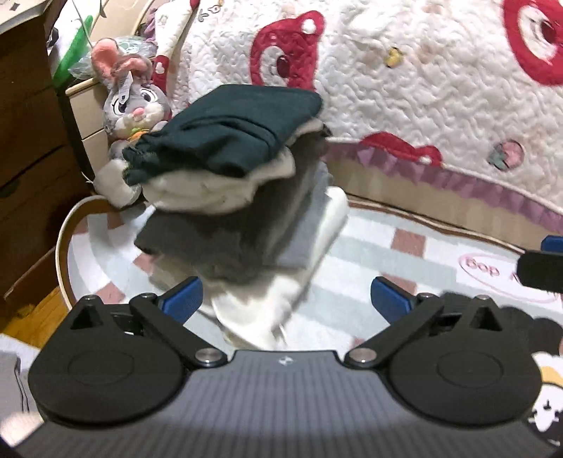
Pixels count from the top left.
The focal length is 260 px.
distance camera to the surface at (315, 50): 0.461 m
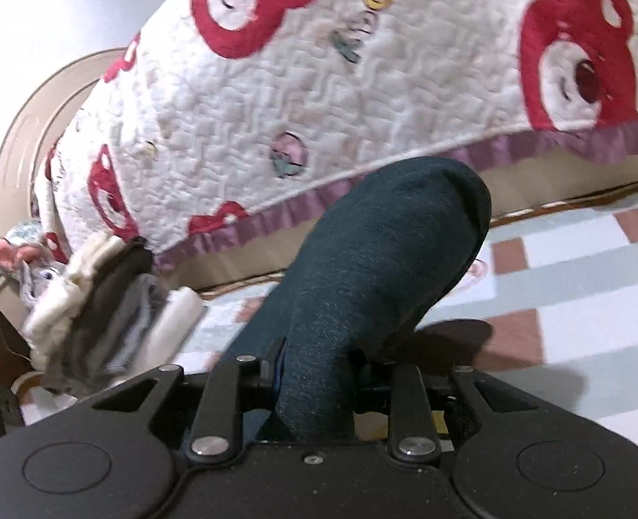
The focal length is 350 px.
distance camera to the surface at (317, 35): 0.389 m
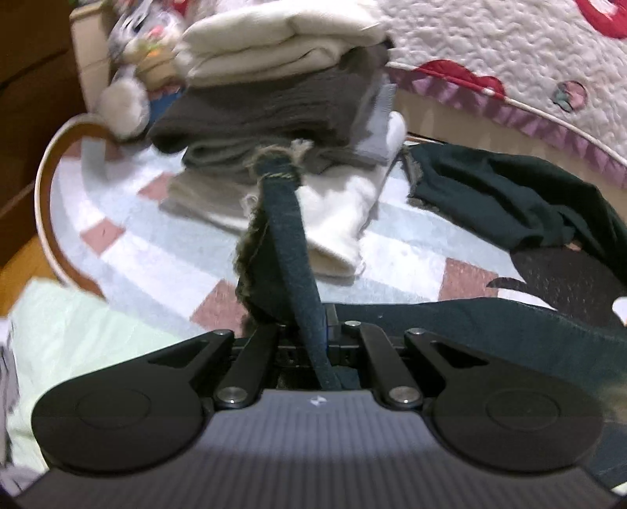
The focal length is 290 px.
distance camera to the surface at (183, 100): 0.314 m
